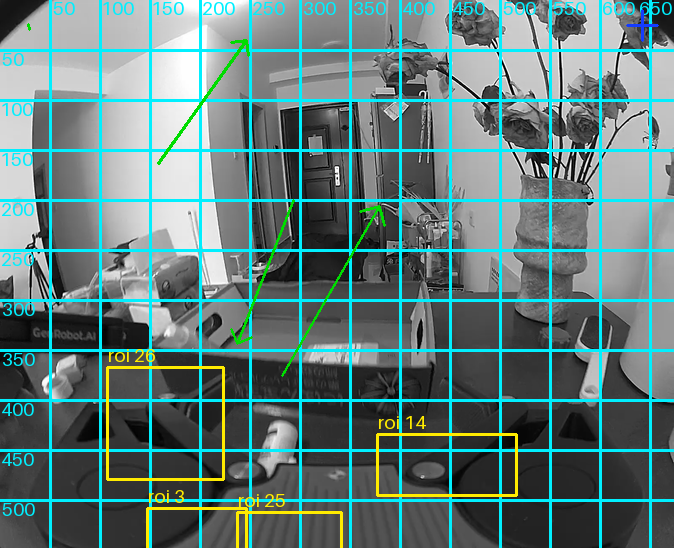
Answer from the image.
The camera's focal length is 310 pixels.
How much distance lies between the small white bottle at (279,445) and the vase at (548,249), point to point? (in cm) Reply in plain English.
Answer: About 45.9 cm apart.
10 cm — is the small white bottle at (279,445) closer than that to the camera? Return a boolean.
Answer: False
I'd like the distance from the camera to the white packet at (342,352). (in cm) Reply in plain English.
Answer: 35.1 cm, roughly.
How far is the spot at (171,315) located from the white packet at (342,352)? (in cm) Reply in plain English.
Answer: It comes to 33.2 cm.
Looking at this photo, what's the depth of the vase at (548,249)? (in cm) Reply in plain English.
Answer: 40.5 cm.
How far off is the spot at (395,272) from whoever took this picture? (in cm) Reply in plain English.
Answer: Looks like 246.6 cm.
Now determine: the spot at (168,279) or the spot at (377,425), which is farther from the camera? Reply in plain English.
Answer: My answer is the spot at (168,279).
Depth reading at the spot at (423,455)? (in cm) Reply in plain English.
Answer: About 25.8 cm from the camera.
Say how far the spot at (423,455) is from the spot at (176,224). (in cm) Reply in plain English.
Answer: Straight line: 310.3 cm.
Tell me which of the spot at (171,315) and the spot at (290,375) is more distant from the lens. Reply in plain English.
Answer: The spot at (171,315) is the farther one.
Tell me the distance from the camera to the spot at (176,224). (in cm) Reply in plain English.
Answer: 271.1 cm.
